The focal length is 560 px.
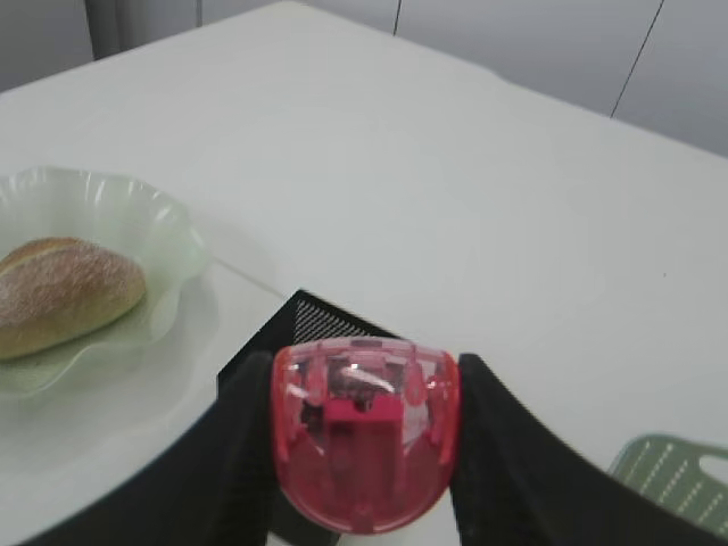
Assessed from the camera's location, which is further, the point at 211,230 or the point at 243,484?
the point at 211,230

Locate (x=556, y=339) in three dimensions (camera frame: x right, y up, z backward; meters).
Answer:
(0.156, -0.073, -0.459)

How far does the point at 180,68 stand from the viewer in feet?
2.55

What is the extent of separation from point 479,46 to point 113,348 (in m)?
0.83

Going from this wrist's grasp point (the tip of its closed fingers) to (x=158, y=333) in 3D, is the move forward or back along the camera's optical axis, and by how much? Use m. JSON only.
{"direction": "forward", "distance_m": 0.242}

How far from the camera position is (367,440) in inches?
4.15

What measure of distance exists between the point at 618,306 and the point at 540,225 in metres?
0.12

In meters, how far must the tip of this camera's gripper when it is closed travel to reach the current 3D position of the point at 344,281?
0.36

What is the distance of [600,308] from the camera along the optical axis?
494mm

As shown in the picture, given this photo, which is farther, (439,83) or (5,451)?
(439,83)

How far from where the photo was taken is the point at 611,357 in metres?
0.45

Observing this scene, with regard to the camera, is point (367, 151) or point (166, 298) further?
point (367, 151)

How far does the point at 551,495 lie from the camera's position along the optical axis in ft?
0.23

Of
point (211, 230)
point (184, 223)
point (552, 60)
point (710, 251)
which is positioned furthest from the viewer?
point (552, 60)

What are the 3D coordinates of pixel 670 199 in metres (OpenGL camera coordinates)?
(0.354, 0.060, -0.655)

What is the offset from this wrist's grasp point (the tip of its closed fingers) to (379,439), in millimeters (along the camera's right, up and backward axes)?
(4, -10, 16)

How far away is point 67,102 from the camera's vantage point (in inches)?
26.32

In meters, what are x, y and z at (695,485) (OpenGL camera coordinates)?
(0.174, -0.124, -0.298)

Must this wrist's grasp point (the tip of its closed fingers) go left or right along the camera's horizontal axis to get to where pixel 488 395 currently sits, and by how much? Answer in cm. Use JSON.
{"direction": "right", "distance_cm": 2.2}

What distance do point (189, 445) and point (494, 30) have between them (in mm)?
981

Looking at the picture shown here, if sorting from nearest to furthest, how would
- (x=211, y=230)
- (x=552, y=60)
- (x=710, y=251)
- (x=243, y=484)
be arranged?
(x=243, y=484), (x=211, y=230), (x=710, y=251), (x=552, y=60)

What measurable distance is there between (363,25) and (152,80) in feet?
1.39

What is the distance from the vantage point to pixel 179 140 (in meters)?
0.63

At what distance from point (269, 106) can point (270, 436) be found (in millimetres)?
669

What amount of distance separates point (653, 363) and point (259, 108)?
52.7cm

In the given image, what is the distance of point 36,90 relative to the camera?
0.68m

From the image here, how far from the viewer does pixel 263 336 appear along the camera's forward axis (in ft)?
0.97
